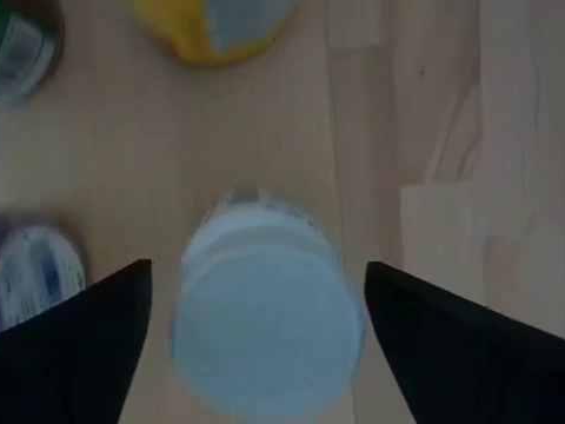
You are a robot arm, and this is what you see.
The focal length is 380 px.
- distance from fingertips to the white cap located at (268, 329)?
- 2.6 cm in a straight line.
